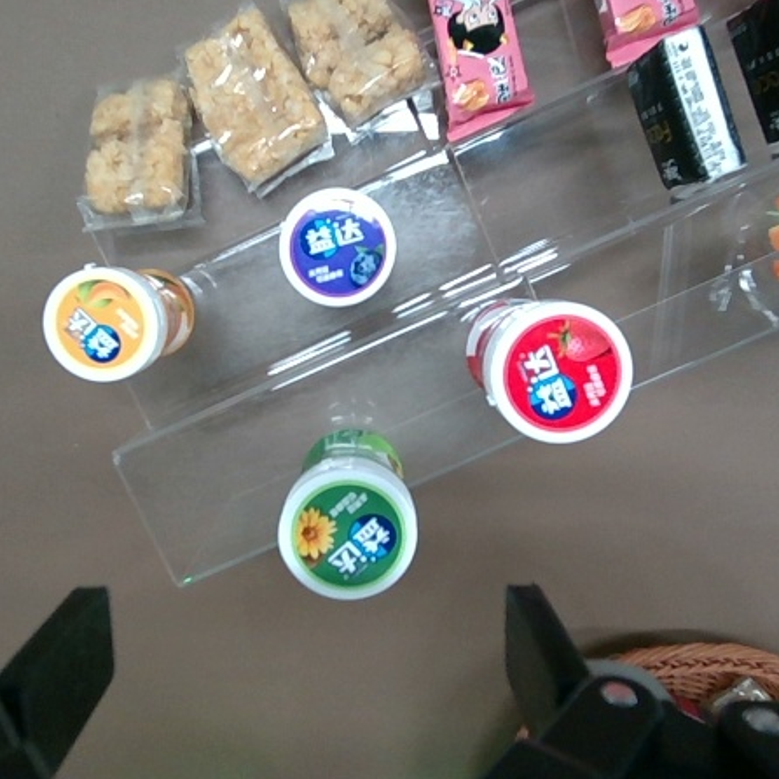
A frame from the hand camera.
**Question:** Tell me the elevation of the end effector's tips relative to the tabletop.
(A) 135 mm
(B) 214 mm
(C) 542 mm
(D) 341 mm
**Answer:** (D) 341 mm

